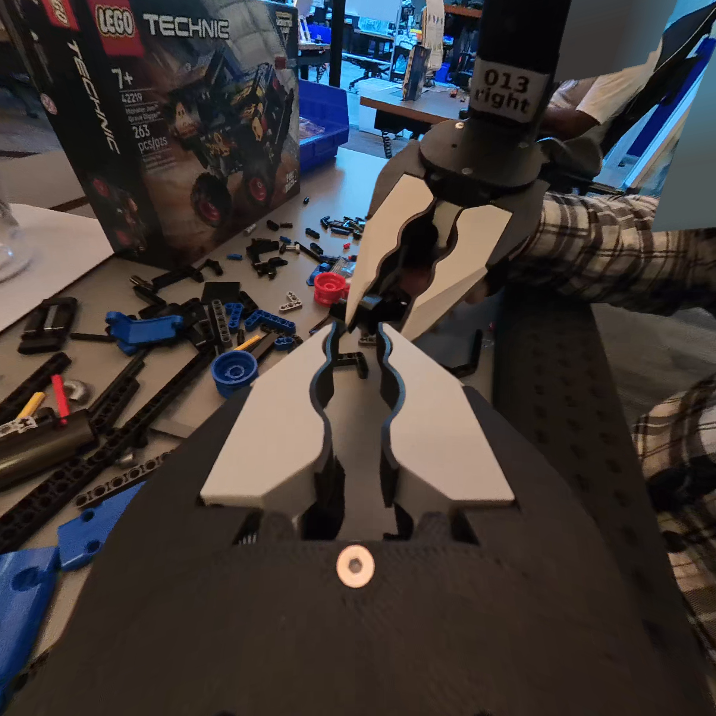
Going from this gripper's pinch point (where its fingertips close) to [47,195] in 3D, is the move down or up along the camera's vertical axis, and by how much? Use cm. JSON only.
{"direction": "up", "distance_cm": 18.4}

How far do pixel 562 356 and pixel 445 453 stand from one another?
248 mm

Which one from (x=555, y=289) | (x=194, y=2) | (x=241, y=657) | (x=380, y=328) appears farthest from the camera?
(x=555, y=289)

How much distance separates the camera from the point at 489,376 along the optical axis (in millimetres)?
263

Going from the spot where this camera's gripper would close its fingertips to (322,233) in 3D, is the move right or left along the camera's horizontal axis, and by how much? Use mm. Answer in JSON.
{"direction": "left", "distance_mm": 47}

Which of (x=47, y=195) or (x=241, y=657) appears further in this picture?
(x=47, y=195)

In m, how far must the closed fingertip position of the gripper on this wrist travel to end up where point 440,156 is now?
0.119

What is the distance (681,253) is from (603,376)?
0.486ft

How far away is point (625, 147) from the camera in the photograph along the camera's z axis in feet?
11.245

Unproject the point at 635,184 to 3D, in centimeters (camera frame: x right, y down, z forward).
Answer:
(293.7, -183.5, 318.2)

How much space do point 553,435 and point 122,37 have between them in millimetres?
387

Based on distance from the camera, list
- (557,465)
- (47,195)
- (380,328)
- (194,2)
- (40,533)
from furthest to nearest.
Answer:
(47,195) → (194,2) → (557,465) → (40,533) → (380,328)

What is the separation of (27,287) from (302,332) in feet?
0.775

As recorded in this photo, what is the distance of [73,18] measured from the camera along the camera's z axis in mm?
176

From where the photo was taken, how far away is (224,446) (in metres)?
0.074

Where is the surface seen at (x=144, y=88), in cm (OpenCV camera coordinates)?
(-15.4, -19.4, 21.6)

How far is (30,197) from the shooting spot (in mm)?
360

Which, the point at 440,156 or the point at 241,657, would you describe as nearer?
the point at 241,657

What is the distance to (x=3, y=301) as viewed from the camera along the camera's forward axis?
24.2 centimetres

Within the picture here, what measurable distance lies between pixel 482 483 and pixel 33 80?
1.191 ft

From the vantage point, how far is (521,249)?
0.274 metres

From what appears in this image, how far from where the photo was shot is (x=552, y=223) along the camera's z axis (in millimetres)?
266

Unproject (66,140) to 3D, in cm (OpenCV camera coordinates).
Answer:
(-22.5, -16.8, 23.1)

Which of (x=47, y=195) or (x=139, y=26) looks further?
(x=47, y=195)

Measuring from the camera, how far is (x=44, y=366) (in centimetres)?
20.4

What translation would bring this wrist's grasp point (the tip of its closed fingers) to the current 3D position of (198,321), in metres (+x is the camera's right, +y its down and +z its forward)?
(-0.134, -0.015, 0.100)

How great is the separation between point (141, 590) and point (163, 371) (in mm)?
206
